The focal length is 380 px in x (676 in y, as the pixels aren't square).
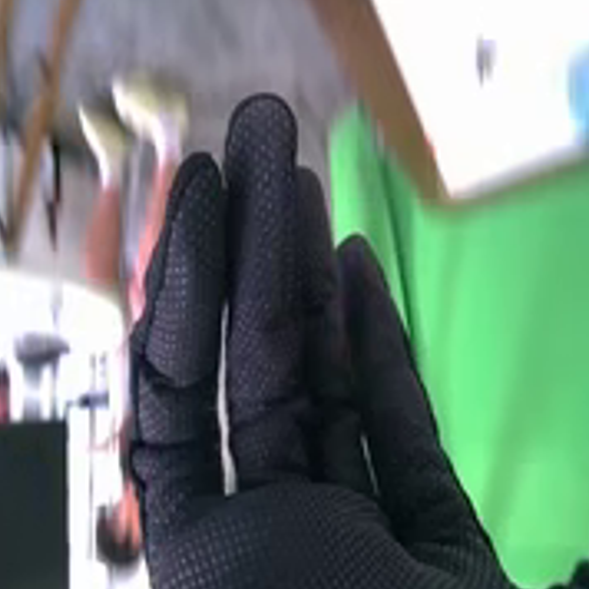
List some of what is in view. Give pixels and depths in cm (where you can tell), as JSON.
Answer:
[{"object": "green cloth", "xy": [501, 398], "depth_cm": 108.4}, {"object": "white board", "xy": [534, 1]}]

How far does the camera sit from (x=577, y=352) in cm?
97.1

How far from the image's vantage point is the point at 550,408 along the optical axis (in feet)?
3.27

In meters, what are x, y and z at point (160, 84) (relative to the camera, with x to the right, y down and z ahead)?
(-0.549, -0.489, 1.602)

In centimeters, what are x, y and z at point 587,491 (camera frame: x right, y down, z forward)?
(78.3, 29.7, 92.2)

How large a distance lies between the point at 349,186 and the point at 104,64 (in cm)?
101.9

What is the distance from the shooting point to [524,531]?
3.297 ft

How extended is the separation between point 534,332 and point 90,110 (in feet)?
5.84

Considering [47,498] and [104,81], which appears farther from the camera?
[104,81]

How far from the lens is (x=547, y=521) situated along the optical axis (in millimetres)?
971

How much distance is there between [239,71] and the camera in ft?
5.11

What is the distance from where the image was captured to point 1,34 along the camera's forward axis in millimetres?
582

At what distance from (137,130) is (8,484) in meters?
1.35

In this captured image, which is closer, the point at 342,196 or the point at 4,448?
the point at 4,448

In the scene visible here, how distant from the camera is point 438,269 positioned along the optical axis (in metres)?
1.24

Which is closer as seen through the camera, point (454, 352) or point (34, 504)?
point (34, 504)

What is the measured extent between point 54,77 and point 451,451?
1.19 m

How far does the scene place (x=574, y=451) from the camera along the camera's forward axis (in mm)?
951
